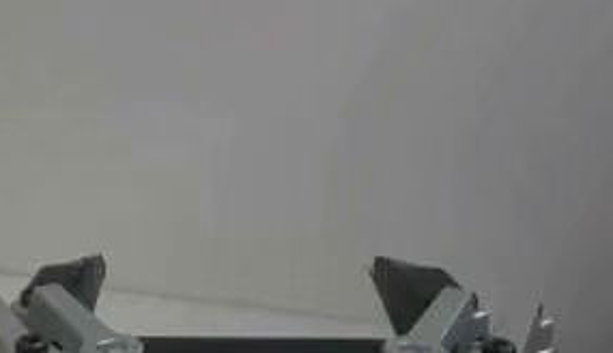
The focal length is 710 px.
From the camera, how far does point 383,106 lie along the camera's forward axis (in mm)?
616

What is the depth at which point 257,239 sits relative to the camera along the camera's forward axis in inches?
25.15

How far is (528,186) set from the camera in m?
0.65

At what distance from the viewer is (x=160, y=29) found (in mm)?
601

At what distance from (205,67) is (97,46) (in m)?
0.10

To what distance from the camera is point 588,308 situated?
0.69 metres

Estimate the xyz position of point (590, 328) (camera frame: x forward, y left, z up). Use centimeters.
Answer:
(69.3, -25.2, -13.4)

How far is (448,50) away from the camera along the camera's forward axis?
1.991 ft

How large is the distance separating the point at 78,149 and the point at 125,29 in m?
0.11

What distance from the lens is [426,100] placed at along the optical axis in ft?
2.02

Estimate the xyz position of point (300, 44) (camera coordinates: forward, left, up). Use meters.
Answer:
(0.598, 0.007, 0.112)

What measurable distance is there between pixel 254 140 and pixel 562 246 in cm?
28.7

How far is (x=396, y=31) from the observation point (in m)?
0.60

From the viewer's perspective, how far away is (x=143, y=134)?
61.0cm

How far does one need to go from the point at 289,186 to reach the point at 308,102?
0.08 metres

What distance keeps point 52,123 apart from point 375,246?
0.30 m

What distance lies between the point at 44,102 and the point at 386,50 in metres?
0.30

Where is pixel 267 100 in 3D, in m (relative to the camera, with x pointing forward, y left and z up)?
(0.608, 0.034, 0.066)
